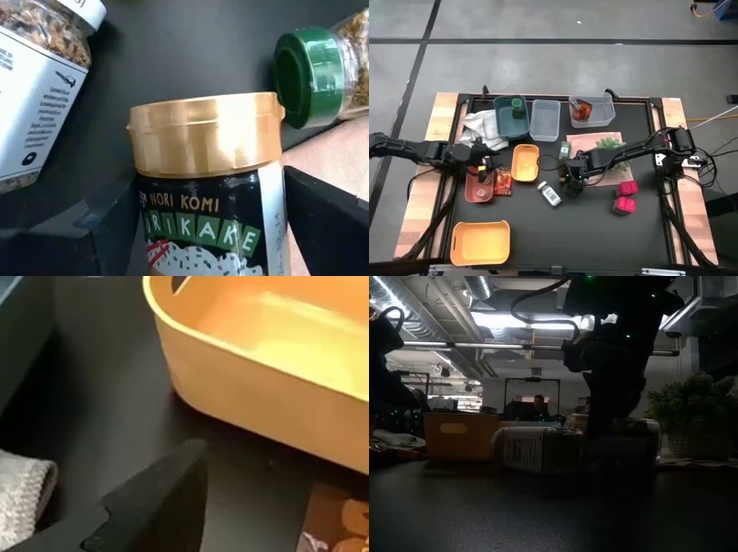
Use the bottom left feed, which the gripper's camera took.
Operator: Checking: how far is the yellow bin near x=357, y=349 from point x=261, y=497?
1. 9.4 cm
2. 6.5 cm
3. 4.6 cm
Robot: 1.
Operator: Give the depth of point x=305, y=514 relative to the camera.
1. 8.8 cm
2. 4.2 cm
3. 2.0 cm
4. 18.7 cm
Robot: 4.
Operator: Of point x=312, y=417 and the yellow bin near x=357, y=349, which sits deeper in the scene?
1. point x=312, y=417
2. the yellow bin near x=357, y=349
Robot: 2.
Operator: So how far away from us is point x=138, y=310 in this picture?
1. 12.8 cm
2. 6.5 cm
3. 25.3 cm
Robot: 3.
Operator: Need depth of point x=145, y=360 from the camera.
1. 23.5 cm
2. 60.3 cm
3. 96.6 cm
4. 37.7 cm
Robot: 1.
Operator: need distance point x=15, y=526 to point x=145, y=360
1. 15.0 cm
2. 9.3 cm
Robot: 2.
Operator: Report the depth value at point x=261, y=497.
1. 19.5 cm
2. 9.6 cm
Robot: 1.
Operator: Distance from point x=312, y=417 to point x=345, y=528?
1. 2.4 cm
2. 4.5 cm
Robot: 2.
